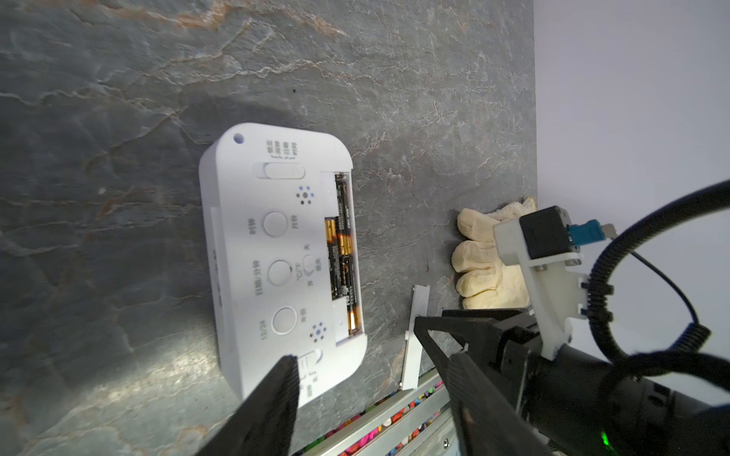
### Find the depth of pixel 671,191. (in cm) No need to be exact. Reply in plain English.
45 centimeters.

### How far does the camera sit from pixel 600,140 (cm)? No need to be exact. Reply in plain English.
The camera is 50 centimeters from pixel 600,140.

### Say which is more distant from the camera: pixel 250,212 or pixel 301,74. Reply in plain English.
Pixel 301,74 is further.

### Figure out whether pixel 438,233 or pixel 644,300 is nearer the camera. Reply in plain English.
Looks like pixel 438,233.

### please estimate depth for pixel 289,405
(in cm) No need to be exact. Reply in plain English.
Maybe 8 centimeters.

### Between pixel 289,405 and pixel 600,140, what's the distance (cm)? No need to be exact. Reply in plain English.
Approximately 67 centimeters.

### What is the direct line distance between pixel 438,233 and pixel 644,300 (cm)? No need to be exact. Reply in plain English.
49 centimeters

